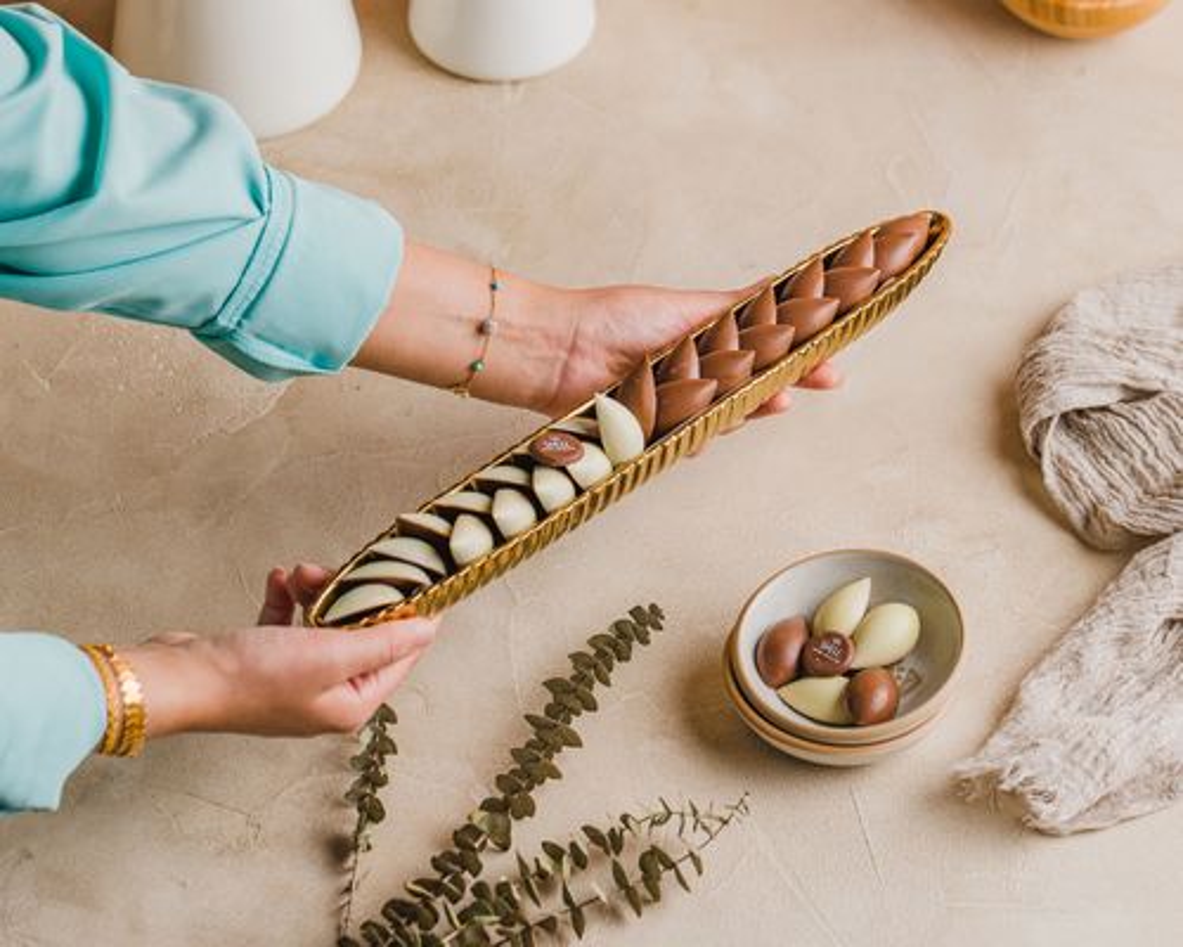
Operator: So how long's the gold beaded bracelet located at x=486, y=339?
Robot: About 0.2 feet.
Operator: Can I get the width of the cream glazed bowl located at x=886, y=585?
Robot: 0.3 feet or so.
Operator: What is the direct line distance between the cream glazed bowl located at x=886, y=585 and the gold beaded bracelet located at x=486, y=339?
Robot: About 0.7 feet apart.
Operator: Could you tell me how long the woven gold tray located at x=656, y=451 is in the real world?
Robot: That's around 1.1 feet.
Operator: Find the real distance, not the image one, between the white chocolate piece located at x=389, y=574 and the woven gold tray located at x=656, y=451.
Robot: I'd say 0.4 feet.
